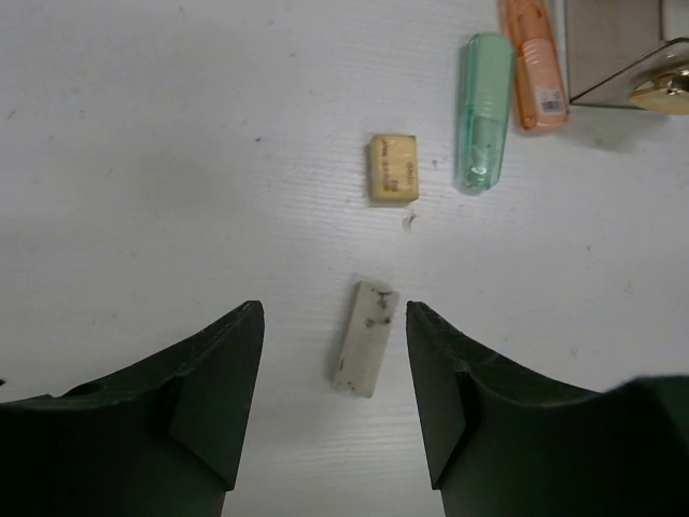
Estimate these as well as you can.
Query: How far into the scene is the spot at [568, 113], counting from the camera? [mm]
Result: 245
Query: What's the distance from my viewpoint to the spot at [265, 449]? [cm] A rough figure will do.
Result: 20
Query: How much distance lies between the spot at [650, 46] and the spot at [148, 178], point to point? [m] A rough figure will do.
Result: 0.30
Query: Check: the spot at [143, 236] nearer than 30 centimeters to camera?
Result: yes
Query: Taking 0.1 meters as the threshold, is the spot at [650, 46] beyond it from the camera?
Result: yes
